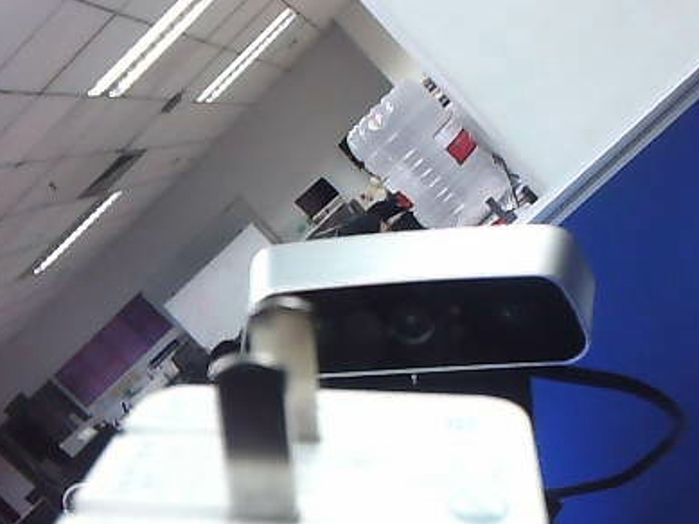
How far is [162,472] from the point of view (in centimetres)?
8.0

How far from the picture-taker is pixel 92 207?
240.93 inches

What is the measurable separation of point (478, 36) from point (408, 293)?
241.3 cm

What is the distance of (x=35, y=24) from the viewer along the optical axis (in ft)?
12.71

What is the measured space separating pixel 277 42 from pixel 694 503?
5736 millimetres

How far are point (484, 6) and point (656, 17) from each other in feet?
1.66

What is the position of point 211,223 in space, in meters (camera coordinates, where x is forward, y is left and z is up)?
(5.985, 0.996, 0.279)

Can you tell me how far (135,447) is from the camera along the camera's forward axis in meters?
0.08

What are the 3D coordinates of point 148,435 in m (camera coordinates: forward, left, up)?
(0.085, 0.021, -0.018)

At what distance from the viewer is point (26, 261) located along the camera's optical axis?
6.18 meters

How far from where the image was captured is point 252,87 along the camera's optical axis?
606.0cm

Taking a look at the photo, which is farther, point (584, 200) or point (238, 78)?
point (238, 78)

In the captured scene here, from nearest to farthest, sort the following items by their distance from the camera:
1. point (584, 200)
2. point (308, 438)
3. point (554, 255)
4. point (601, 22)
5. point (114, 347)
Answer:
point (308, 438) → point (554, 255) → point (584, 200) → point (601, 22) → point (114, 347)

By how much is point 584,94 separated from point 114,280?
14.964 feet

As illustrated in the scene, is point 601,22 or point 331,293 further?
point 601,22

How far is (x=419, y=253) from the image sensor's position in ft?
0.58

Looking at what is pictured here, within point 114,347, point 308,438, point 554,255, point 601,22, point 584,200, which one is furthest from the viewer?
point 114,347

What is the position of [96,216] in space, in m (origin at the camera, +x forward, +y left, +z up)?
(6.191, 1.865, 0.338)

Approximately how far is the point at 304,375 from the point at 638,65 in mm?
2544

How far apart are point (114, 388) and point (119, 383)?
0.178 ft

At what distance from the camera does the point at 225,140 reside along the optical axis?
6.09 m

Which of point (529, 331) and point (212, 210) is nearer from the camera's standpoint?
point (529, 331)

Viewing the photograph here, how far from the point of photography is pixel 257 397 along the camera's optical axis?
7.5 cm
